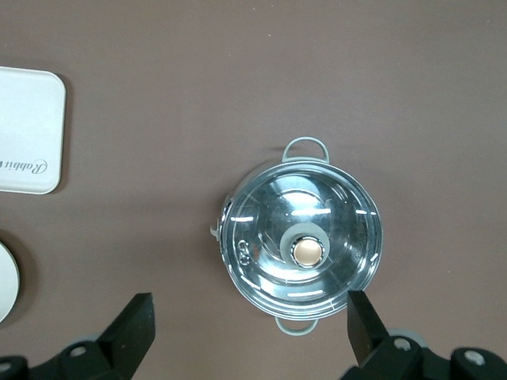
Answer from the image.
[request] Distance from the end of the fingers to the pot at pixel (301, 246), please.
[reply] roughly 28.3 cm
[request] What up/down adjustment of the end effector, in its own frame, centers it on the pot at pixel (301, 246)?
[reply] down by 6.4 cm
